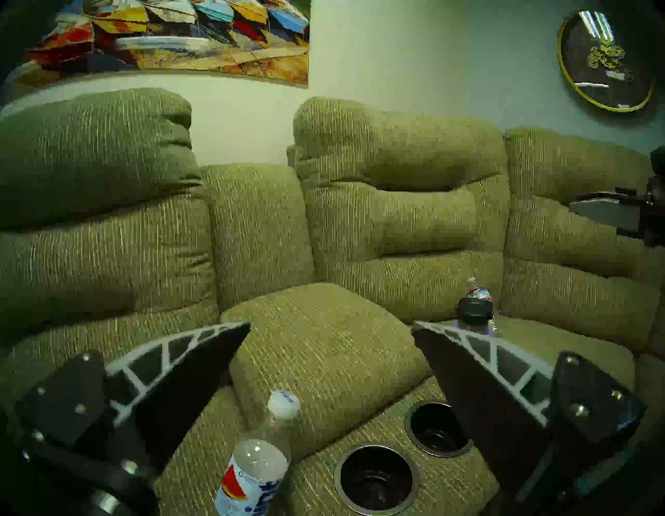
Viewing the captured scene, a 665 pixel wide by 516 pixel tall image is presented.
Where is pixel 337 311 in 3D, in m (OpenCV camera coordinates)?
(0.016, 0.110, 0.507)

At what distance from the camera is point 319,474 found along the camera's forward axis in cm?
28.9

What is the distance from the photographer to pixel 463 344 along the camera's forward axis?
3.11 inches

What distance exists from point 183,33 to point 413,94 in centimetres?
108.8

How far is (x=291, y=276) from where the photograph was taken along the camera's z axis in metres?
0.720

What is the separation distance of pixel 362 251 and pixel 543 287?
24.21 inches

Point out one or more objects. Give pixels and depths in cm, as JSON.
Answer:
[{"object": "cup holder", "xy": [379, 478], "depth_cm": 30.4}]

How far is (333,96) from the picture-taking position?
1018 mm

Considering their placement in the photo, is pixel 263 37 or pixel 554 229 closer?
pixel 554 229

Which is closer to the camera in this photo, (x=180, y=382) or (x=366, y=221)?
(x=180, y=382)

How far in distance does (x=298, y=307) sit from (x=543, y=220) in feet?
2.696

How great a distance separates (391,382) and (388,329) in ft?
0.324

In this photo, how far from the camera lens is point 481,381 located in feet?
0.226

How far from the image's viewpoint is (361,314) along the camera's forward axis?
0.502 meters

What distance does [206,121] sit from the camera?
0.799 m

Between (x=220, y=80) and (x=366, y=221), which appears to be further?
(x=220, y=80)

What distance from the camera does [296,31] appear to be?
848 millimetres

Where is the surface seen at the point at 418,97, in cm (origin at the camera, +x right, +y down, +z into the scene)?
(46.9, -84.8, 125.7)
